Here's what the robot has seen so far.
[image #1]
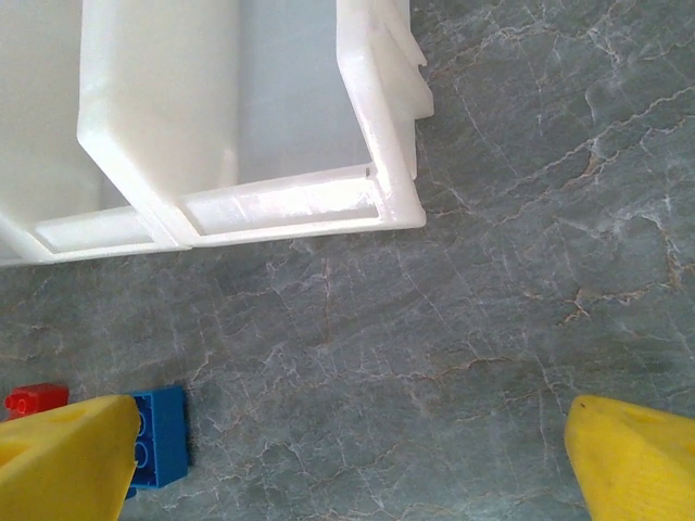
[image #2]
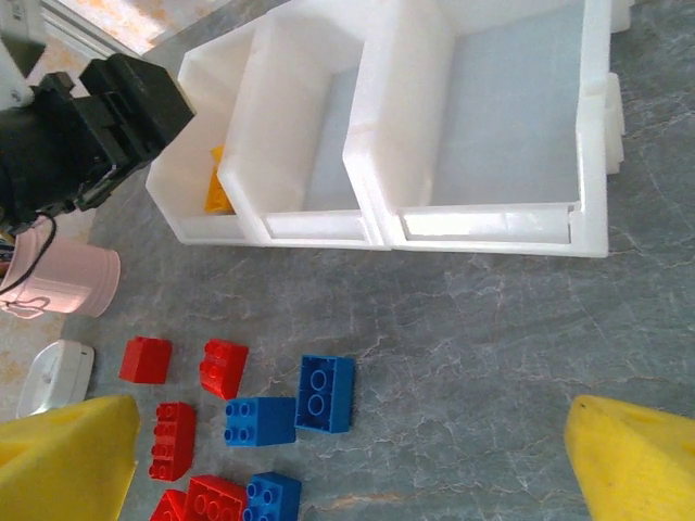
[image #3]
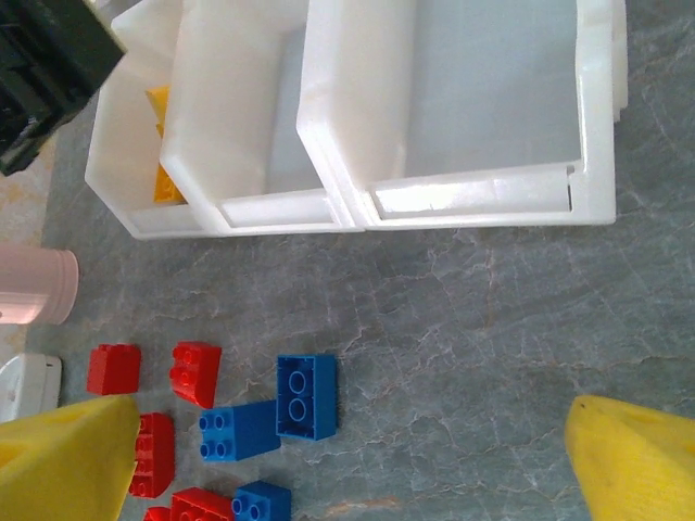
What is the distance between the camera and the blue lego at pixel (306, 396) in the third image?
256 mm.
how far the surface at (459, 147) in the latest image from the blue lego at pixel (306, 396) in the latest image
172 mm.
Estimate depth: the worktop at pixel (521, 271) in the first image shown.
167 mm.
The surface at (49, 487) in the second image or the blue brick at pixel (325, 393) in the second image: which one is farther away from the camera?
The blue brick at pixel (325, 393) in the second image.
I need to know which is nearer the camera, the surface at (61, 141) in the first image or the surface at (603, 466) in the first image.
The surface at (603, 466) in the first image.
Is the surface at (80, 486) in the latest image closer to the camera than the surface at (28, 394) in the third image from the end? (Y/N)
Y.
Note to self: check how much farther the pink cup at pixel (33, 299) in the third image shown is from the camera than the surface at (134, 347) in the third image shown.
66 mm.
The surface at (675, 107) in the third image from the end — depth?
148 mm.
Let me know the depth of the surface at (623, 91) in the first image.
156 mm.
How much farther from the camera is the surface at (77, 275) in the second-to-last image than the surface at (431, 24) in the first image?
308 mm.
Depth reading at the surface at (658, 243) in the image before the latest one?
210 mm.
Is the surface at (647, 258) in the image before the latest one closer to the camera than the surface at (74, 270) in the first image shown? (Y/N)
Y.
